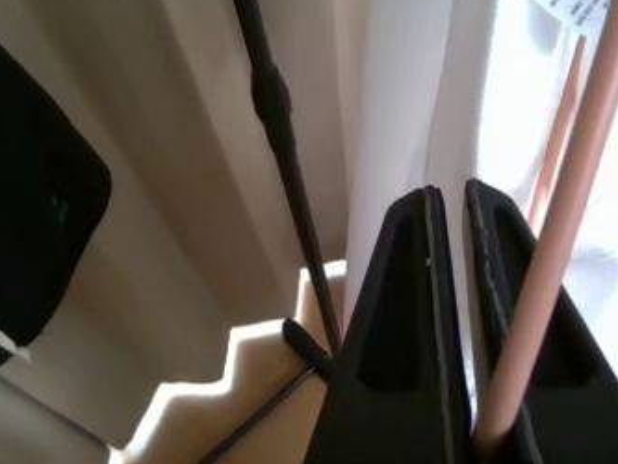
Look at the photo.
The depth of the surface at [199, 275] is 116.4 cm.
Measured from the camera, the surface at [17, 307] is 60.8 cm away.
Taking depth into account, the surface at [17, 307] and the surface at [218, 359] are 72.7 cm apart.
